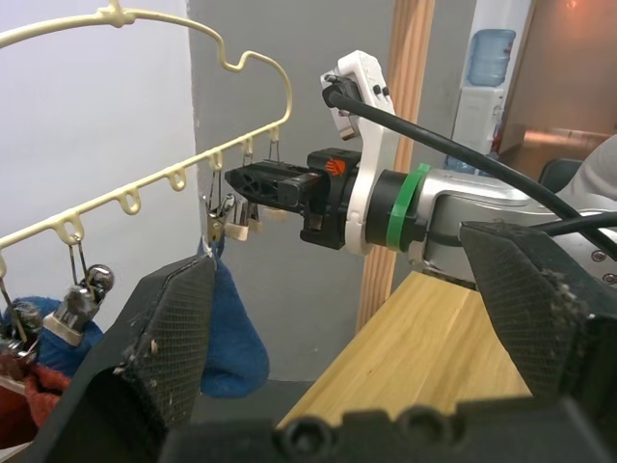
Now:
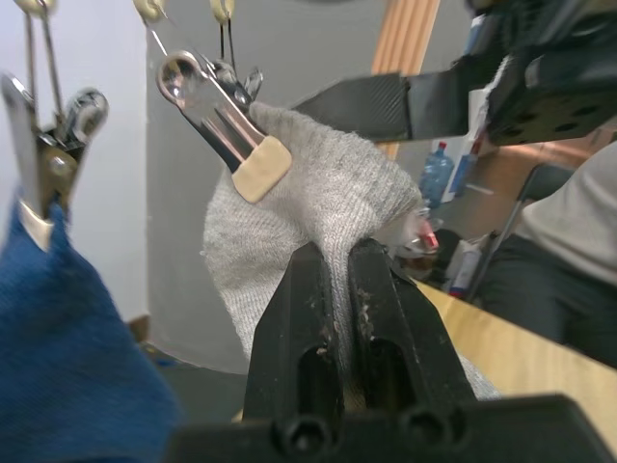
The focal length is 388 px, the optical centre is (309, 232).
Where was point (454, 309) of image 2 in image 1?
[472, 296]
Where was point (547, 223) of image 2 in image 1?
hidden
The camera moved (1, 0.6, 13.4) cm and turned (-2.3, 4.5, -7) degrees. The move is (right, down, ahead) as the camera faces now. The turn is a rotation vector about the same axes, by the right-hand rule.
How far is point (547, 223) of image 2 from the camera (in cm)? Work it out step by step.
In image 1: hidden, so can't triangulate
Depth: about 91.5 cm
